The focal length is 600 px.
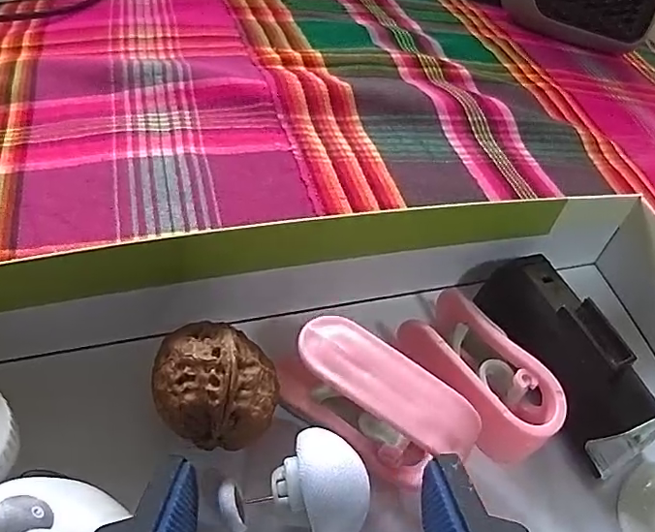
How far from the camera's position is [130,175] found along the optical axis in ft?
0.623

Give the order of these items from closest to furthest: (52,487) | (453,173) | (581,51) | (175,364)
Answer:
(52,487)
(175,364)
(453,173)
(581,51)

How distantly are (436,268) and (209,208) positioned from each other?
7.3cm

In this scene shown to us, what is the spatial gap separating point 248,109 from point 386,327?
0.364 feet

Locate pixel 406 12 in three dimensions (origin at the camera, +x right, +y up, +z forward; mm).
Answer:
(48, 154, 336)

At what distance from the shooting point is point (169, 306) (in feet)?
0.466

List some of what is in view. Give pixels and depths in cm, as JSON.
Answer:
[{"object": "walnut", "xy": [213, 385], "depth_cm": 12.0}, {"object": "white mushroom-shaped knob", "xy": [331, 498], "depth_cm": 11.0}]

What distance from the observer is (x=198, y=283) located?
0.140 m

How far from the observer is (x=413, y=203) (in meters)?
0.208

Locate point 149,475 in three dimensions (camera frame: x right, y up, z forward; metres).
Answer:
(-0.040, -0.047, 0.125)

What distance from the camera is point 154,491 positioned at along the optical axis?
0.320 feet

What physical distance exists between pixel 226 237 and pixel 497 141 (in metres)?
0.160

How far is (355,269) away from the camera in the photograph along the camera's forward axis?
0.156 m

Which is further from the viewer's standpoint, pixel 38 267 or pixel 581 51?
pixel 581 51

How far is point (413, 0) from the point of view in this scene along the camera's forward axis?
0.351 meters

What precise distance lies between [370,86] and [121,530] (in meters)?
0.211

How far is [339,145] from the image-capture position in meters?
0.224

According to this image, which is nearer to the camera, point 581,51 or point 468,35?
point 468,35
